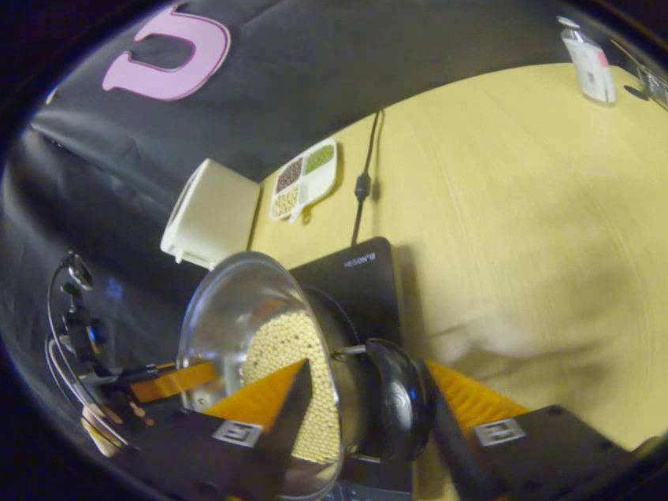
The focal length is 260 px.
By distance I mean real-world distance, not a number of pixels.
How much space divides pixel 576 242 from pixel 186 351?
0.452 m

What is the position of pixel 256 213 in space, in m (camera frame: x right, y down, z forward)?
(-0.173, -0.093, 0.540)

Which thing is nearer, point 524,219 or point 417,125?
point 524,219

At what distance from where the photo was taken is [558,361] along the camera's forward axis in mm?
123

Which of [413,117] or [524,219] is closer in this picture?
[524,219]

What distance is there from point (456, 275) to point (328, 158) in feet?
1.014

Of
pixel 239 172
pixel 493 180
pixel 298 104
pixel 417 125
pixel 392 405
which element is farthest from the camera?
pixel 239 172

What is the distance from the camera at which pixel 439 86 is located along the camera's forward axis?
13.32 inches

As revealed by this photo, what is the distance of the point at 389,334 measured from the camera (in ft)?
0.608

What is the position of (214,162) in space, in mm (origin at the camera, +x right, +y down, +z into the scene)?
(-263, -216, 476)

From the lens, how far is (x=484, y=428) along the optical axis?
0.175 feet

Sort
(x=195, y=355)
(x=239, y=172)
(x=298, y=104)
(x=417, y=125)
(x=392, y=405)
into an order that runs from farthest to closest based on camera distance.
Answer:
1. (x=239, y=172)
2. (x=298, y=104)
3. (x=417, y=125)
4. (x=195, y=355)
5. (x=392, y=405)

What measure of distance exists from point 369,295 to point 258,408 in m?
0.144

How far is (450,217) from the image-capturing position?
24.5 cm

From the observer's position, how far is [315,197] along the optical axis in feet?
1.265

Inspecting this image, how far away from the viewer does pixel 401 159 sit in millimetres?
326

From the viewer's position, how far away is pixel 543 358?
0.133 m

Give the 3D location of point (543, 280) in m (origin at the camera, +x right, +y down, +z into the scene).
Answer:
(0.176, 0.027, 0.158)

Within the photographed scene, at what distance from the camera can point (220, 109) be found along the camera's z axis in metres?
0.389

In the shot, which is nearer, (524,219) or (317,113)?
(524,219)

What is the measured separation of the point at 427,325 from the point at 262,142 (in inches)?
19.88

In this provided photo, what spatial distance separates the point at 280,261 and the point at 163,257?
38.0cm

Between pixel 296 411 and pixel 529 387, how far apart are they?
183 mm
